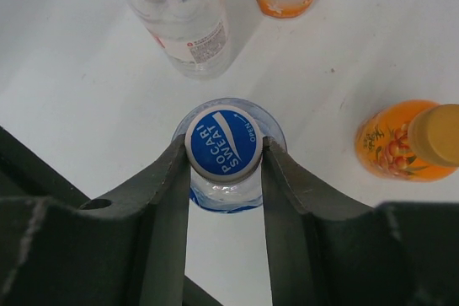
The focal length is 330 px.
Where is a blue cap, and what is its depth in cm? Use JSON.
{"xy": [224, 142], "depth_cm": 12.6}
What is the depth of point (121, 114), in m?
0.34
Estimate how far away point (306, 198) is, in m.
0.08
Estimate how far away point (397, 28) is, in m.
0.34
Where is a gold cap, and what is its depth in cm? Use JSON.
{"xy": [424, 142], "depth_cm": 20.7}
